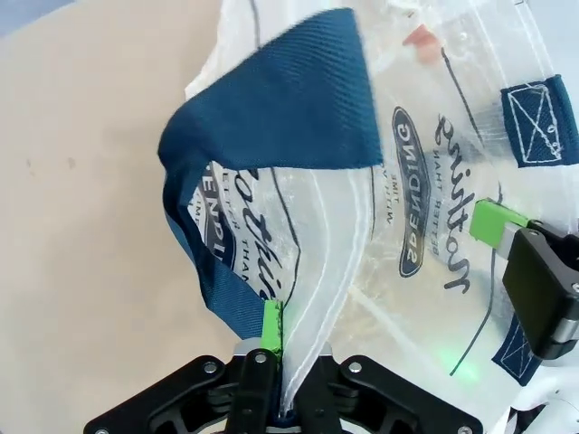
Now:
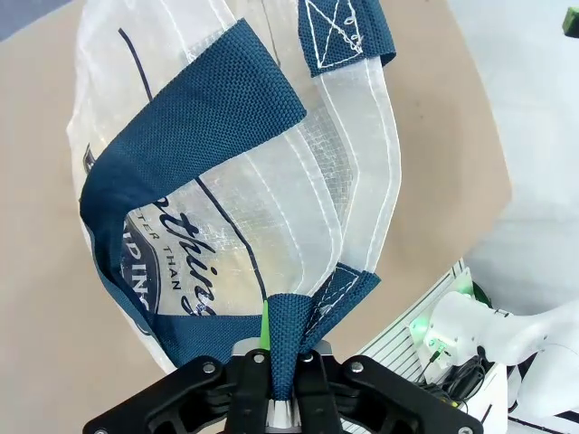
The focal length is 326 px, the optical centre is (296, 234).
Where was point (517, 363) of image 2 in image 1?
[525, 409]
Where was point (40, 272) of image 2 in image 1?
[117, 214]
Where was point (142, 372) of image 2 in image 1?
[192, 333]
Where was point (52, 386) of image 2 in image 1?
[95, 327]
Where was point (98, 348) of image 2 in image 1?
[155, 300]
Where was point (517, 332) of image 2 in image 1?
[533, 380]
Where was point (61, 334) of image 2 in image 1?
[122, 279]
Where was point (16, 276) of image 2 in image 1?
[90, 212]
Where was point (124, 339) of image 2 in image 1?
[185, 298]
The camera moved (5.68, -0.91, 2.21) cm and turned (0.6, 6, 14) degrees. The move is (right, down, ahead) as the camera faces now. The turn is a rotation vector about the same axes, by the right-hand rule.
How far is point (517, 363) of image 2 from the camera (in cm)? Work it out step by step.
In image 1: (525, 409)
Lens distortion: too large to triangulate
Estimated depth ≈ 54.1 cm
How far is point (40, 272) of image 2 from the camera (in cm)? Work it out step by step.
In image 1: (117, 214)
Lens distortion: too large to triangulate
Estimated depth ≈ 29.8 cm
